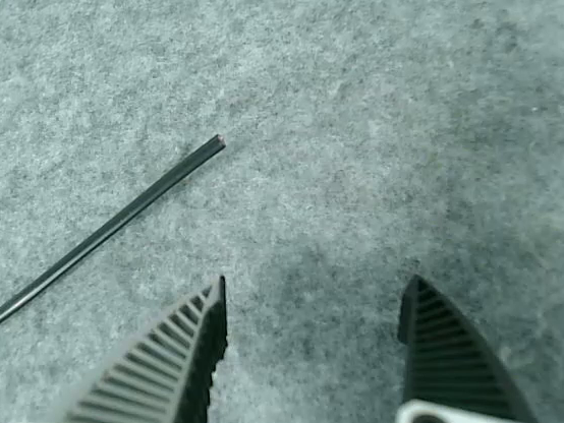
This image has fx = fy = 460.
* **depth to the spot at pixel <207, 6>:** 17 cm
* **distance from camera to the spot at pixel <483, 131>:** 14 cm
* **the spot at pixel <132, 388> range from camera:** 8 cm
* **farther from lens, the spot at pixel <443, 59> or the spot at pixel <172, 23>:** the spot at pixel <172, 23>
* **larger camera distance the spot at pixel <134, 349> or the spot at pixel <453, 296>:** the spot at pixel <453, 296>
